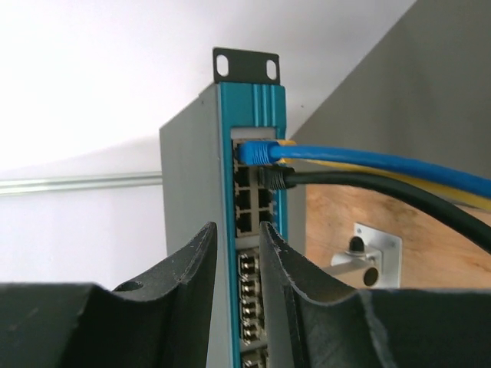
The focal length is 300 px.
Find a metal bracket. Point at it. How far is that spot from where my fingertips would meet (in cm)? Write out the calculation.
Where the fingertips would meet: pixel (237, 227), depth ~ 14.9 cm
Metal bracket: pixel (244, 67), depth ~ 17.9 cm
Forward = object depth - fingertip depth = 17.9 - 14.9 = 3.0 cm
Right of the fingertips ~ 0.3 cm
Down from the fingertips ~ -9.1 cm
Total distance = sqrt(forward**2 + right**2 + down**2) = sqrt(3.0**2 + 0.3**2 + (-9.1)**2) = 9.6 cm
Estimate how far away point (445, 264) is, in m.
0.357
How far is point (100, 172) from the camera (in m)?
0.750
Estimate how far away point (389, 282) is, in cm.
44.2
